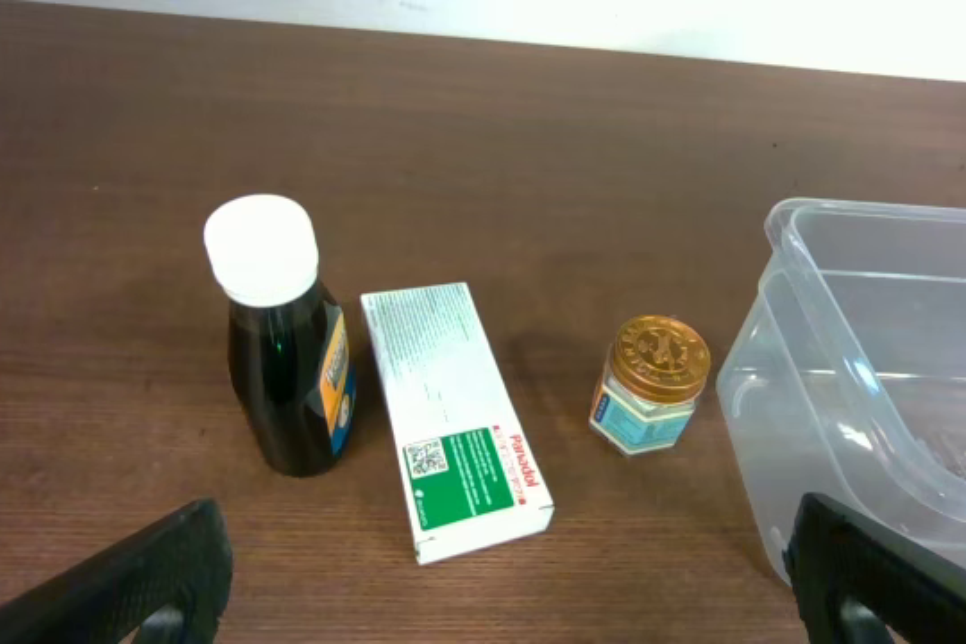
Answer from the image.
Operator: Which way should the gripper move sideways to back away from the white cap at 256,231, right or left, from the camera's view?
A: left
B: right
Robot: B: right
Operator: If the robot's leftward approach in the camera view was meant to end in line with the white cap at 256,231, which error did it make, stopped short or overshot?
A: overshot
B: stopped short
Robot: B: stopped short
